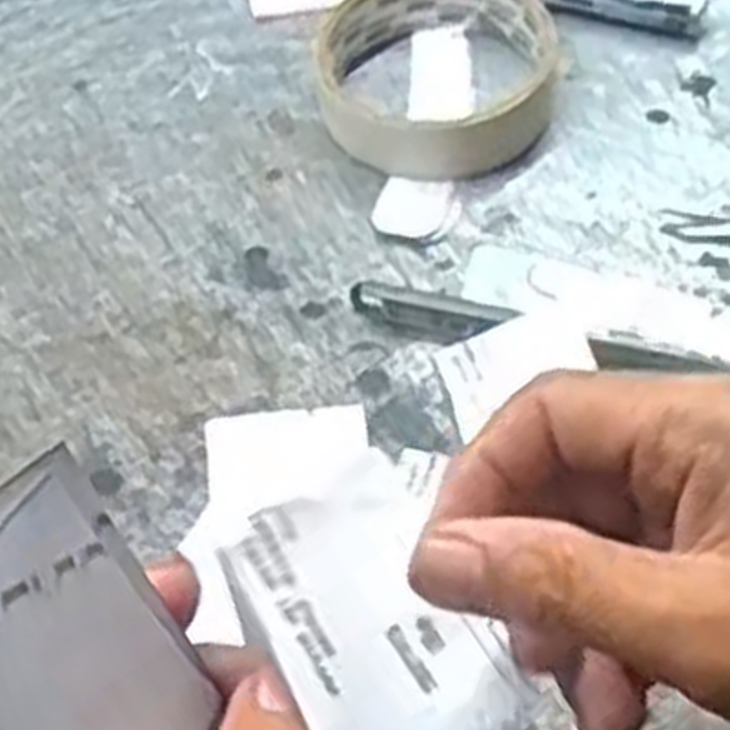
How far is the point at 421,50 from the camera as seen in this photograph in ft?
1.792

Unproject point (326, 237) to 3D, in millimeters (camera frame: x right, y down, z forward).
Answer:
(-12, -42, 492)

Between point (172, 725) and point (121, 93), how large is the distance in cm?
30.3

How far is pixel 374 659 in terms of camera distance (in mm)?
312

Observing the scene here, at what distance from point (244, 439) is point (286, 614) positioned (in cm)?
14.2

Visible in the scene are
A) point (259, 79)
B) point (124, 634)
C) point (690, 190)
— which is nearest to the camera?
point (124, 634)

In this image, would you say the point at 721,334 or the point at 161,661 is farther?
the point at 721,334

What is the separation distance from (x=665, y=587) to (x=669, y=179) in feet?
0.818

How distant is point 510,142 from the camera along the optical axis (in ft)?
1.646

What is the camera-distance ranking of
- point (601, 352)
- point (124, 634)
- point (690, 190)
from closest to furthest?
point (124, 634) < point (601, 352) < point (690, 190)

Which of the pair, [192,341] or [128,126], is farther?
[128,126]

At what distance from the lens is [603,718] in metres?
0.310

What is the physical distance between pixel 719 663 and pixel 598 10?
33.2 cm

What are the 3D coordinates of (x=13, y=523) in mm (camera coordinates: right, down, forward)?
(-62, 28, 261)

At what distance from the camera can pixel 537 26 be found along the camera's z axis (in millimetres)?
526

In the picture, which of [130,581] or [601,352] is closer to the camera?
[130,581]

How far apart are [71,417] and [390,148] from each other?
14.3 centimetres

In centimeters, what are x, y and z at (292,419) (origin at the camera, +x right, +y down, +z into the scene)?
(-2.2, 1.7, 44.2)

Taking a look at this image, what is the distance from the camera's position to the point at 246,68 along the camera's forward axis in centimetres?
54.6

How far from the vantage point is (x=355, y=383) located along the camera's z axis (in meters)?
0.452

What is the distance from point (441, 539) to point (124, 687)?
0.069m

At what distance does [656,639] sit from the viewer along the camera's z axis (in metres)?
0.269

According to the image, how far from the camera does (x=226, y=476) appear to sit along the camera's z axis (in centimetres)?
43.3
